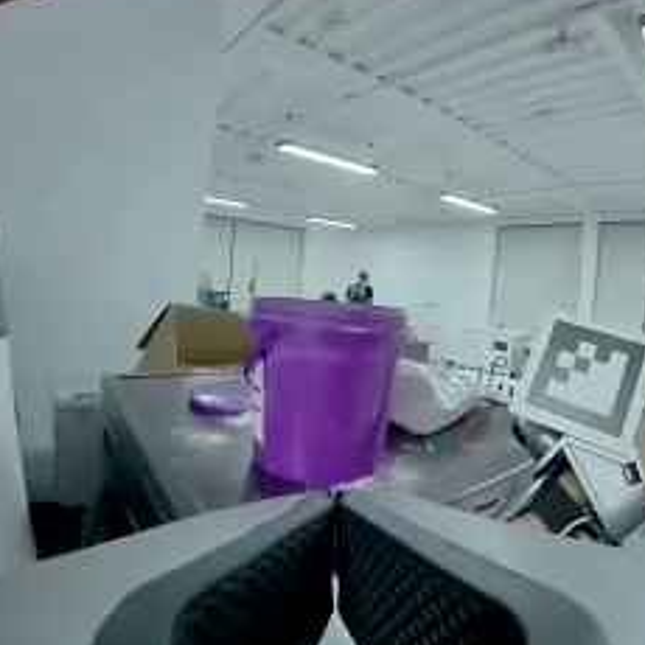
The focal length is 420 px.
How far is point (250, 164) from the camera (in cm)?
434.0
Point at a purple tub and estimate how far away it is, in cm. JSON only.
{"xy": [323, 388], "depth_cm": 36.7}
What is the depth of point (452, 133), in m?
3.759
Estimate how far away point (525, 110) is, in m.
3.144
